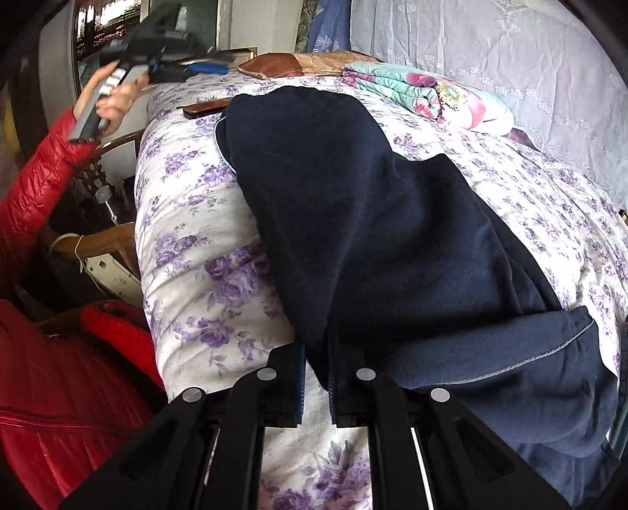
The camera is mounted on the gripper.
- the navy pants located at (373, 219) camera range: 176 millimeters
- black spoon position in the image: Black spoon not visible
- the folded teal blanket depth estimate: 416 millimeters
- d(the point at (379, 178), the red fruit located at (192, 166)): Not in the image
